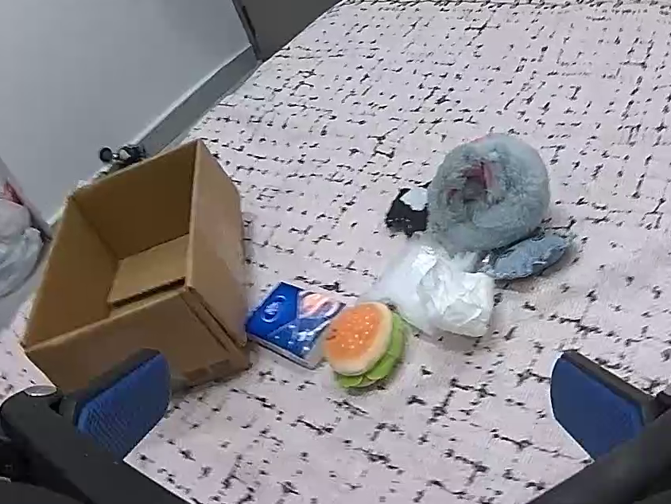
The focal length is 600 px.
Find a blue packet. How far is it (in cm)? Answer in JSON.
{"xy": [291, 321], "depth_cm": 42.5}
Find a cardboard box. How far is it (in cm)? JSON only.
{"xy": [145, 267], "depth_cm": 56.1}
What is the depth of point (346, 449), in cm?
34.9
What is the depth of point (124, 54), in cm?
157.7
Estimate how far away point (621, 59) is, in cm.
55.7
